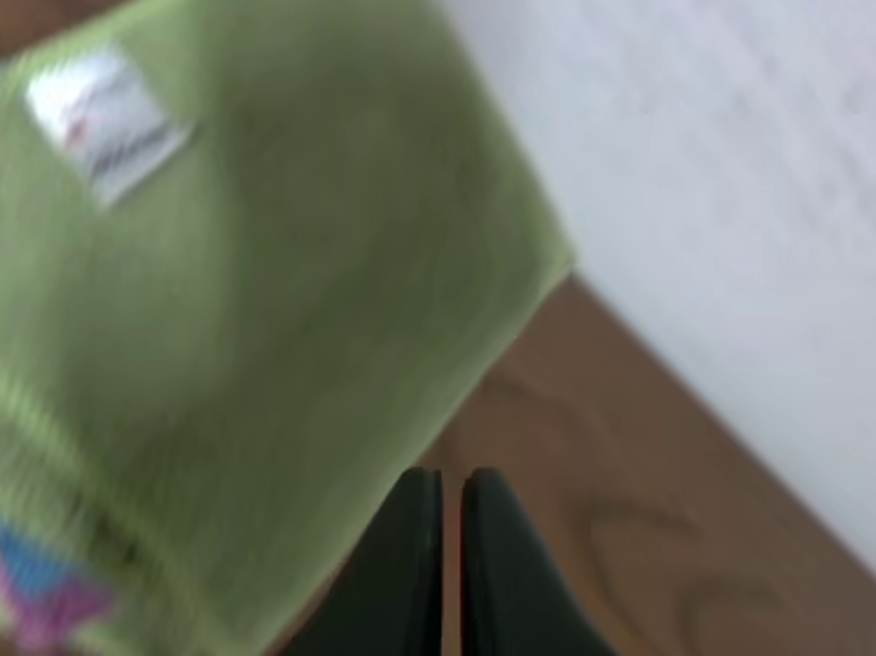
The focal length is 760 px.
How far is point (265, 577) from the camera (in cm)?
15.4
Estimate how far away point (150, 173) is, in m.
0.16
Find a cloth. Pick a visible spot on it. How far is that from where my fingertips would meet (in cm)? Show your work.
Where the fingertips would meet: at (440, 505), depth ≈ 9.5 cm
Cloth: at (225, 339), depth ≈ 16.0 cm
Ahead = object depth − fingertip depth = 16.0 − 9.5 = 6.5 cm
Right of the fingertips ≈ -4.6 cm
Down from the fingertips ≈ -1.2 cm
Straight-line distance = √(ahead² + right² + down²) = √(6.5² + (-4.6)² + (-1.2)²) = 8.1 cm
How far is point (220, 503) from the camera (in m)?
0.15
